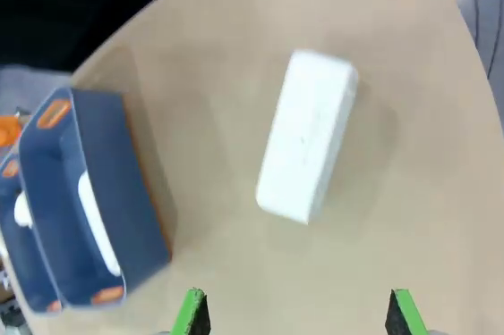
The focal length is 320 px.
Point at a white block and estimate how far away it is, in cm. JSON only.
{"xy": [308, 162], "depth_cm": 24.9}
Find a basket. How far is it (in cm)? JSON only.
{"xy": [125, 199], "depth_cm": 36.2}
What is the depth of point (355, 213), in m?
0.319
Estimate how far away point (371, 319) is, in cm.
34.0
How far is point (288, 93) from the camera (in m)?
0.240
